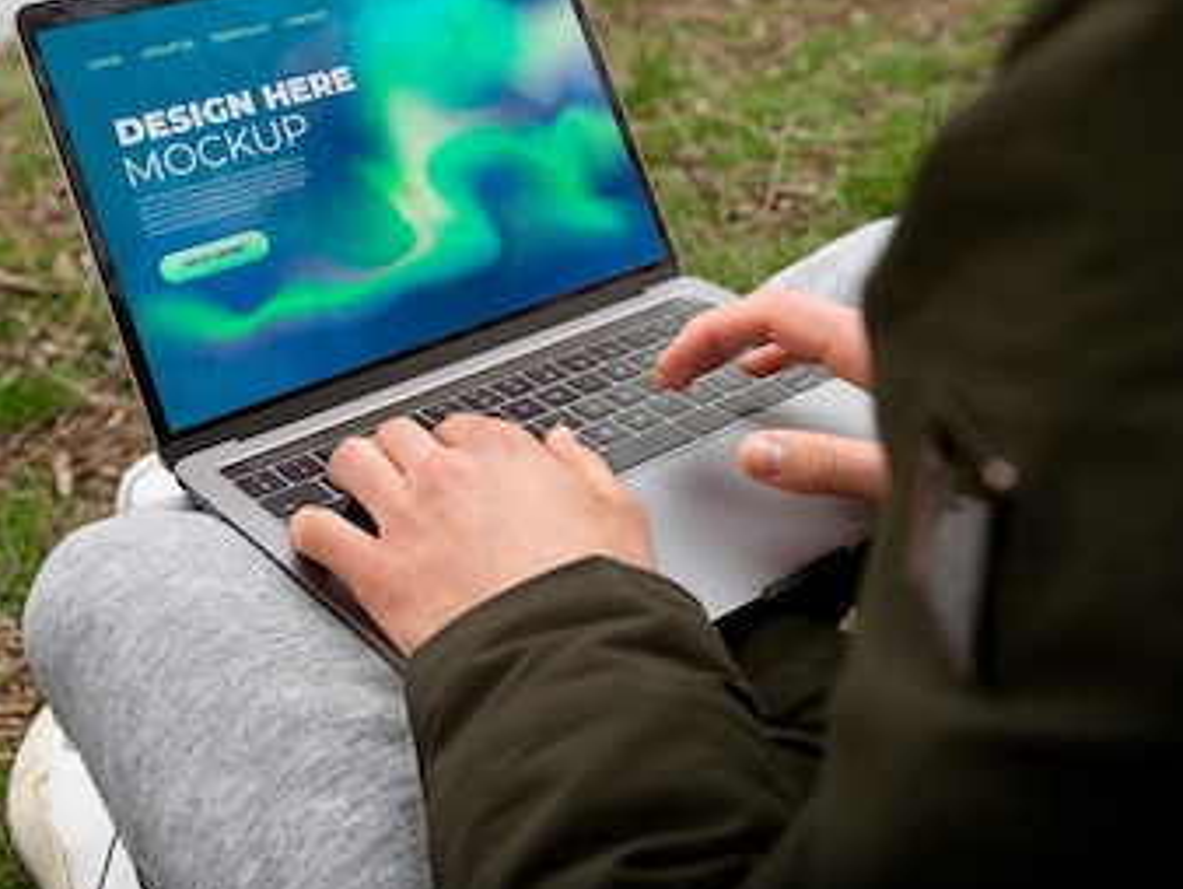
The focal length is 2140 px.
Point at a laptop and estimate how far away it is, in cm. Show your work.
Pixel: (400, 236)
Opposite edges: (29, 5), (862, 537)
Size in pixels = √((862 - 29)² + (537 - 5)²) = 988 px
Physical size ≈ 37.7 cm
Distance from the camera = focal length × physical size / size in pixels = 2140 × 37.7 / 988 = 81.7 cm
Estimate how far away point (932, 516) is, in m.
0.43
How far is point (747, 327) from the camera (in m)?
0.73
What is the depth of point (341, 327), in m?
0.81
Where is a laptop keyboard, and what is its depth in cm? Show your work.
Pixel: (561, 397)
Opposite edges: (225, 474), (820, 369)
Size in pixels = √((820 - 225)² + (474 - 369)²) = 604 px
Physical size ≈ 22.9 cm
Distance from the camera = focal length × physical size / size in pixels = 2140 × 22.9 / 604 = 81.1 cm
